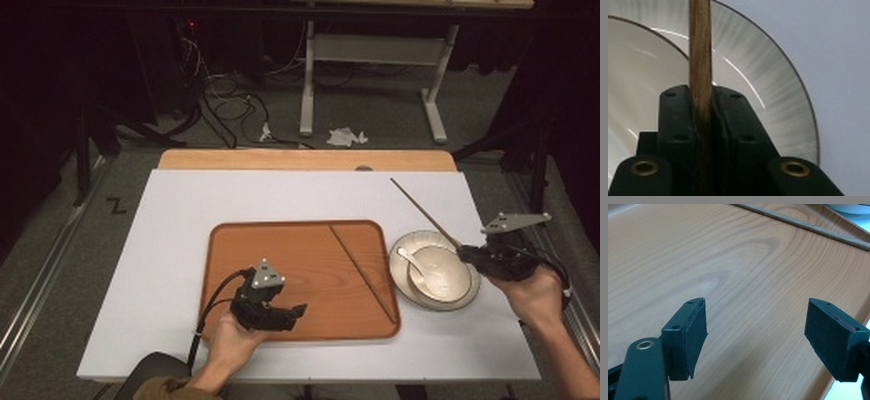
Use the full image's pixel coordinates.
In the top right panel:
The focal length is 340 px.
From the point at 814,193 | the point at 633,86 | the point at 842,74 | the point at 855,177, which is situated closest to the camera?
the point at 814,193

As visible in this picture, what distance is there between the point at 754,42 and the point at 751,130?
0.131 metres

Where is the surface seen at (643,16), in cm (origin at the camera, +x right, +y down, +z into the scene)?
(-6.0, -5.1, 20.7)

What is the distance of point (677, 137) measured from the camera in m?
0.078

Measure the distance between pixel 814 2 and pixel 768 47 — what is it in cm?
8.1

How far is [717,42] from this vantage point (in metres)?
0.213

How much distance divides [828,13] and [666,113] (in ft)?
0.675

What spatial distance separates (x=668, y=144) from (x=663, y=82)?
3.55 inches

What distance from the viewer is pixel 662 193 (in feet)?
0.203

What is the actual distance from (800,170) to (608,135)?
10.6 centimetres

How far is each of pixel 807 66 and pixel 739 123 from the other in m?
0.164

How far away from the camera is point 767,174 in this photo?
0.074 m

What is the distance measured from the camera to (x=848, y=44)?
0.257m

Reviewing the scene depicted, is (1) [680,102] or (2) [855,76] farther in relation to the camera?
(2) [855,76]

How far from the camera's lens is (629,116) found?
174 mm

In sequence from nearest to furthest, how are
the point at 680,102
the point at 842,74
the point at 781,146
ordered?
the point at 680,102, the point at 781,146, the point at 842,74

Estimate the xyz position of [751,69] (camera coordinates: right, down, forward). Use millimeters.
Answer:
(6, -17, 209)

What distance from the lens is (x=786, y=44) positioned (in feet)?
0.803

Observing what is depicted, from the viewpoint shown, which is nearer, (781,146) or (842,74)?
(781,146)

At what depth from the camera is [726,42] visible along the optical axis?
21.2cm

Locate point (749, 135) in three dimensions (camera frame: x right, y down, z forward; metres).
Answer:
(0.002, 0.009, 0.082)

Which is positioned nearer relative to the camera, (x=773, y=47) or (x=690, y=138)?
(x=690, y=138)

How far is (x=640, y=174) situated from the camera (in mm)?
66
